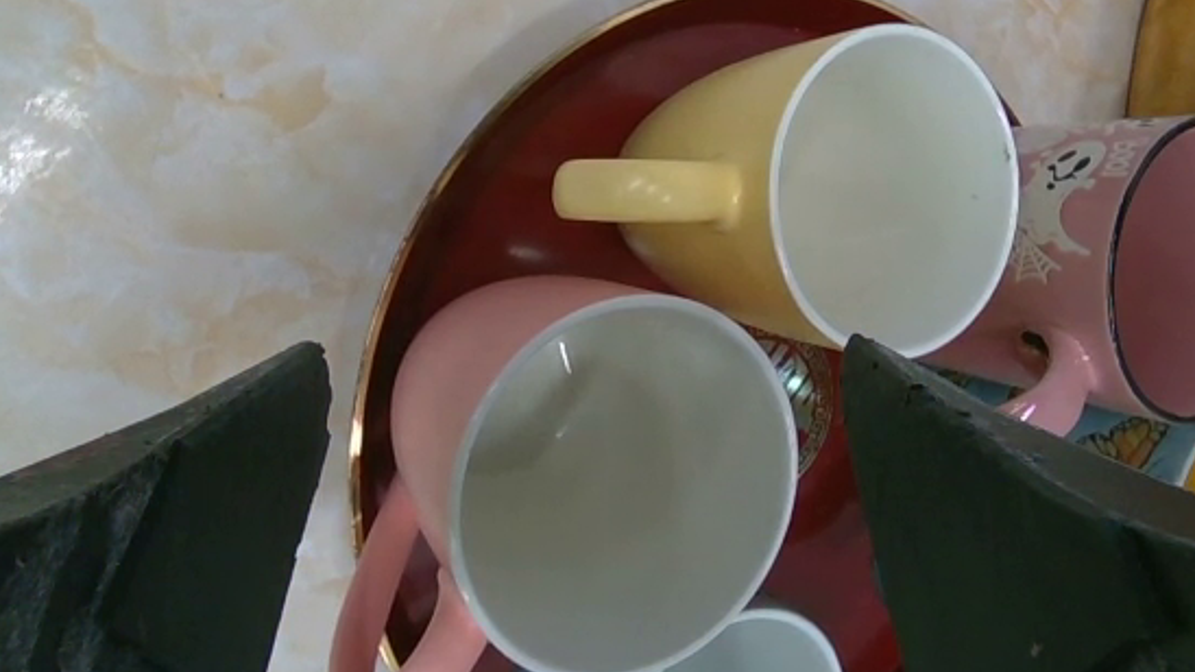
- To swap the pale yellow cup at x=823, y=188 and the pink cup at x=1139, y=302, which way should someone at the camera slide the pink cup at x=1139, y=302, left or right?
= left
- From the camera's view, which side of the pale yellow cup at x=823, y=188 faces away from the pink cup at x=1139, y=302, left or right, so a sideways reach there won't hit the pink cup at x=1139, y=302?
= left
